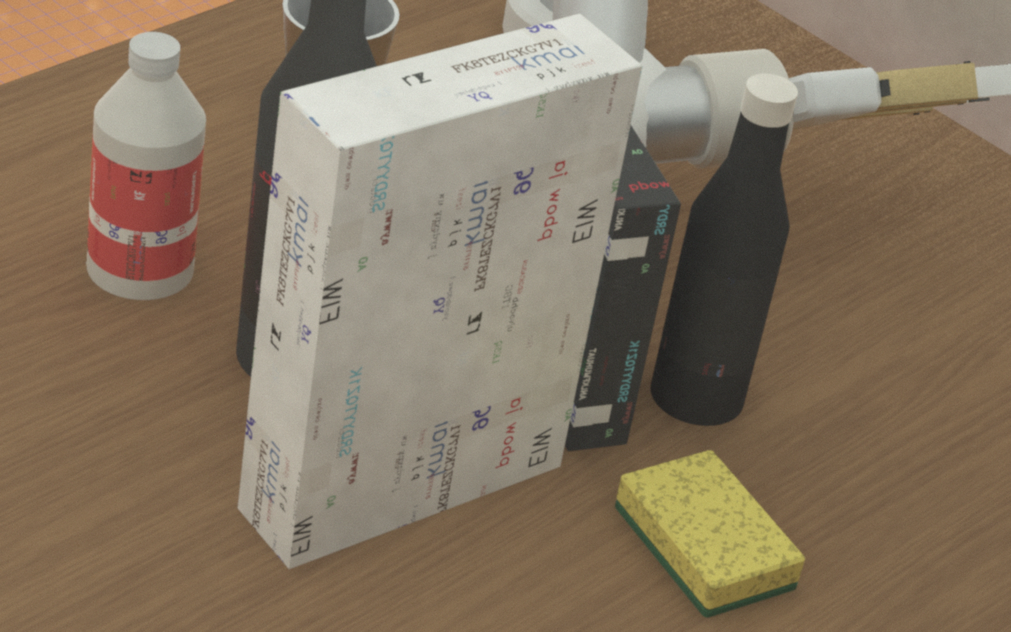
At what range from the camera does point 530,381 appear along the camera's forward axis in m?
1.457

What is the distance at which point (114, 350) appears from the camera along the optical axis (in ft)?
5.095

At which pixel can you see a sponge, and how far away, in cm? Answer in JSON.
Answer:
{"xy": [708, 533], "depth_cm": 145.9}

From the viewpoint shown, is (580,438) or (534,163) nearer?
(534,163)

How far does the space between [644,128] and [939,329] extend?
0.247 metres

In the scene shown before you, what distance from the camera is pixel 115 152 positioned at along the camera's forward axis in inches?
60.29

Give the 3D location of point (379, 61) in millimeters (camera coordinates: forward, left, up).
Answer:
(1724, 85, 173)

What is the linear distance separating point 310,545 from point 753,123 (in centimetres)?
34.9

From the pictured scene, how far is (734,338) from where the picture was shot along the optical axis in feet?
5.033

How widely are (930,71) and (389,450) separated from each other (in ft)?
1.611

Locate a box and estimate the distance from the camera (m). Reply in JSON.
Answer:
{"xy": [429, 280], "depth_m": 1.349}

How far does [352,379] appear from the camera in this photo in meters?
1.360

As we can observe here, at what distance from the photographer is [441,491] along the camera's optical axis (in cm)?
146.8

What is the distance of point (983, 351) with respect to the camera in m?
1.676

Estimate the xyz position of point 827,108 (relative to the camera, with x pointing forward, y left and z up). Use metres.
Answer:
(1.633, -0.207, 0.133)

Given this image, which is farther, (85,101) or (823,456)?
(85,101)

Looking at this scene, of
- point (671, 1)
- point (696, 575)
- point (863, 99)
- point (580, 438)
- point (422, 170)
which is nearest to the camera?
point (422, 170)

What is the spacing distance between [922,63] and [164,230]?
70.4 centimetres

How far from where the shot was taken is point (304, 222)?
1.299 metres
